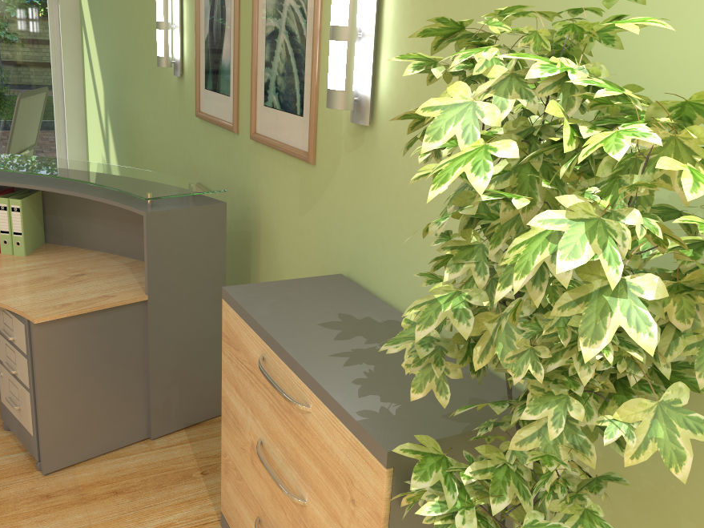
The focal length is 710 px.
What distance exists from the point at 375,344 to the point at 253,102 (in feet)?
5.53

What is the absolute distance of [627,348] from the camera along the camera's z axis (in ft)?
3.23

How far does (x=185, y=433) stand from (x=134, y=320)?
0.64 m

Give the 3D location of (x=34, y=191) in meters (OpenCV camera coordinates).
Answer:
(-1.59, -0.36, 3.57)

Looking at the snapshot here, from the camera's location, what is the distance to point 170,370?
3.25 m

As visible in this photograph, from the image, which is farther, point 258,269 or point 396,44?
point 258,269

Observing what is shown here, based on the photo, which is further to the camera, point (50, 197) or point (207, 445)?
point (50, 197)

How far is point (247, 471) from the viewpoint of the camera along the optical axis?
2384 millimetres

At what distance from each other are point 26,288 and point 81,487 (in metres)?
0.87

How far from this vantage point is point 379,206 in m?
2.41

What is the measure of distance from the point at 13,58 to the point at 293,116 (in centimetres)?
600

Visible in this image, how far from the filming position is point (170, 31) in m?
4.29

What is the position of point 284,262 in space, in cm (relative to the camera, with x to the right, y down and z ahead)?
(-30, -1, 320)

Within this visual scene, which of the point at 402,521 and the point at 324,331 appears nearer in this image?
the point at 402,521

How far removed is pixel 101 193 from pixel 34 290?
521mm

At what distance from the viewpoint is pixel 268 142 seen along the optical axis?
125 inches

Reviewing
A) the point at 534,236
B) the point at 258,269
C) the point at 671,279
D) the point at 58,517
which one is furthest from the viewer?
the point at 258,269

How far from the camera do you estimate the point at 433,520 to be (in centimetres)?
146

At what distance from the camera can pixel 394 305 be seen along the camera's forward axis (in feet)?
7.80

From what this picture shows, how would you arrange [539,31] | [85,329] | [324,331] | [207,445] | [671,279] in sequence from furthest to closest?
1. [207,445]
2. [85,329]
3. [324,331]
4. [671,279]
5. [539,31]

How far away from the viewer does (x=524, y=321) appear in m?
1.12

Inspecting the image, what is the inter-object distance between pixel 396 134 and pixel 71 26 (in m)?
6.65

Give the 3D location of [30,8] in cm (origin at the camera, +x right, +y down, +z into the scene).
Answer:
(-342, -272, 759)
